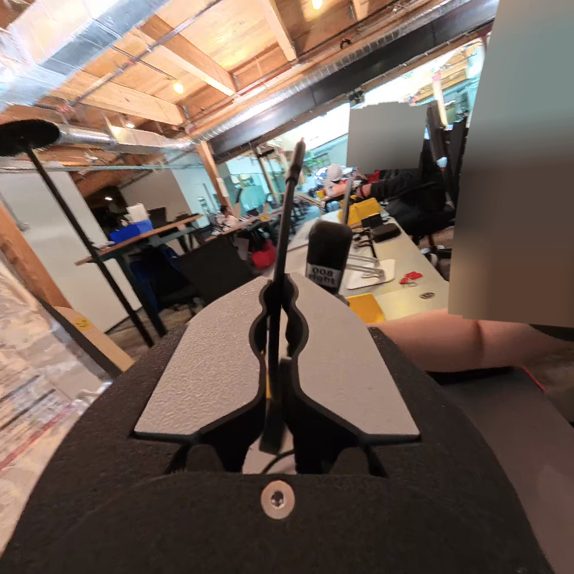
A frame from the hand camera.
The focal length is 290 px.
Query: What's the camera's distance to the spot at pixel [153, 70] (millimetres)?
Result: The depth is 4490 millimetres.
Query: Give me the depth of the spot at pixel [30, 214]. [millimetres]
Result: Close to 4435 millimetres.
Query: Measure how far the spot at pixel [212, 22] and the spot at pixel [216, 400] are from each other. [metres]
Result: It's about 5.469 metres.
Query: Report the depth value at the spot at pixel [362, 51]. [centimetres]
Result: It's roughly 509.0 centimetres from the lens.
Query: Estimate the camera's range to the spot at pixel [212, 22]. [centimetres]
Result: 405.2 centimetres.
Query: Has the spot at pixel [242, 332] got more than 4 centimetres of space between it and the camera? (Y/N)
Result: Y
